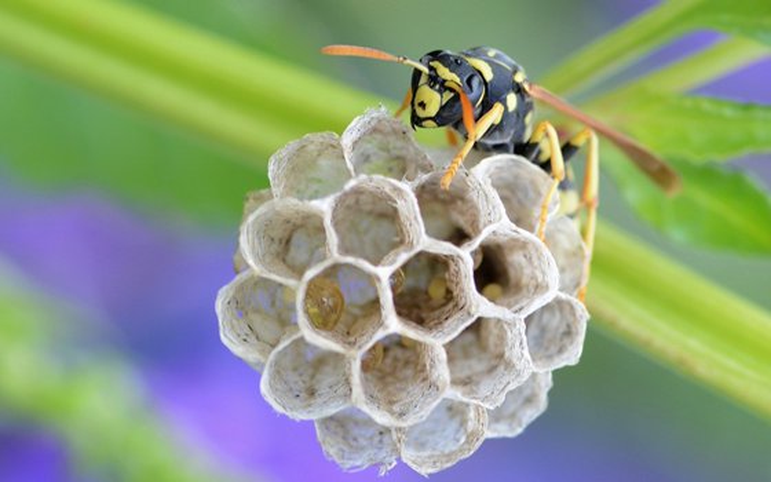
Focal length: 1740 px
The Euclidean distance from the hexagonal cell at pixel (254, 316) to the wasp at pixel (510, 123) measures 2.0 centimetres.
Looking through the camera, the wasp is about 10.8 centimetres away.
